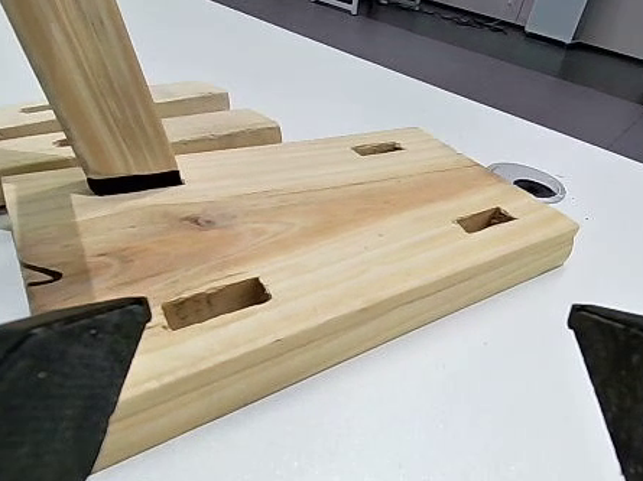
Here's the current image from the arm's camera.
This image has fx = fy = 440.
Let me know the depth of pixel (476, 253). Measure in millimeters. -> Pixel (476, 253) sits about 188mm away.
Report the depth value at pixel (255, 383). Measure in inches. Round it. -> Depth: 6in.
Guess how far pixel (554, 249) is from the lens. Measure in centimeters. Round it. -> Close to 21cm.
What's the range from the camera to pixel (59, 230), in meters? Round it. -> It's about 0.18m away.
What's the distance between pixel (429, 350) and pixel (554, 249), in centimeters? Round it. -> Around 9cm, point to point.
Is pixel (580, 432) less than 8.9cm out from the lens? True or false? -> False.
